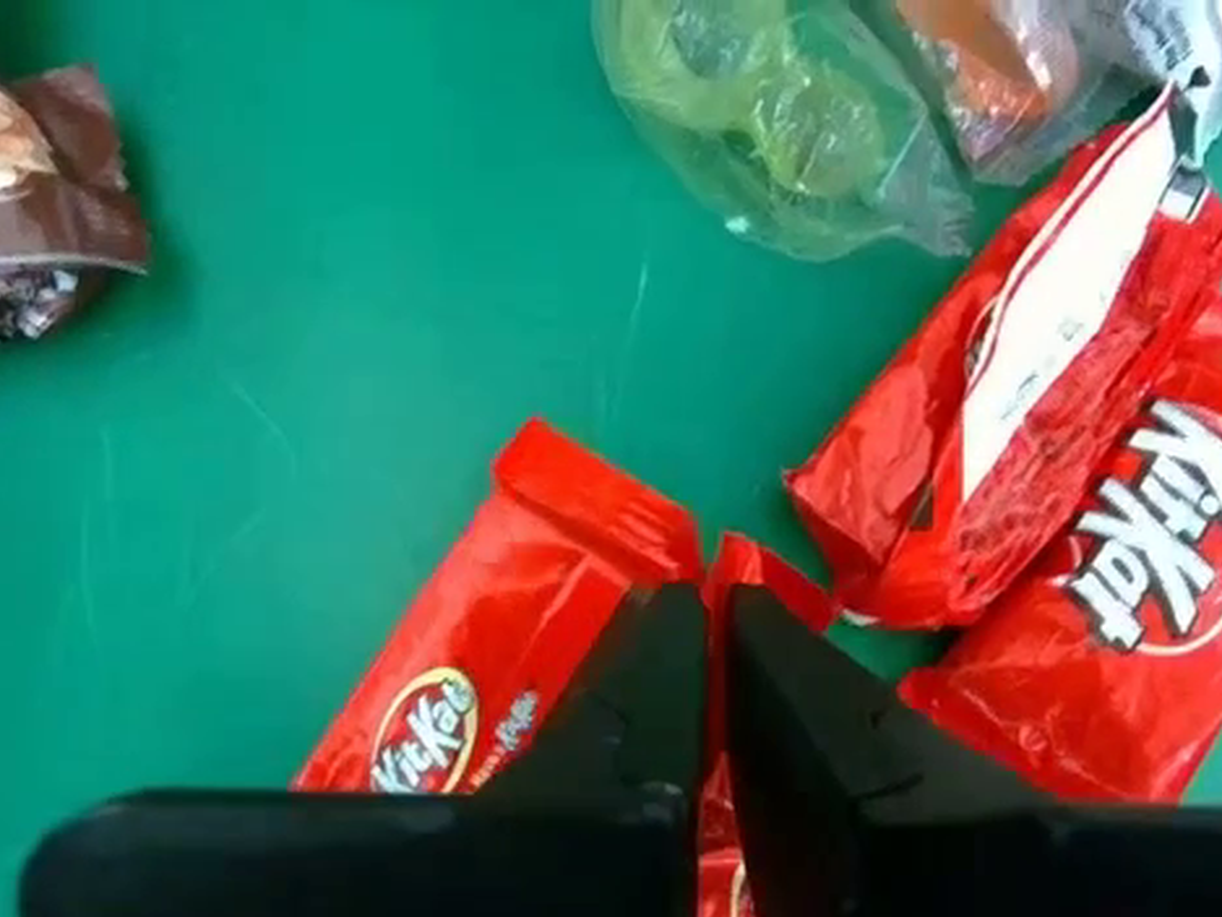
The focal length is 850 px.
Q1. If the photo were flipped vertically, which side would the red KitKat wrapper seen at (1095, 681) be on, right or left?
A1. Right.

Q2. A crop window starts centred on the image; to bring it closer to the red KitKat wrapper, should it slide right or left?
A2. Right.

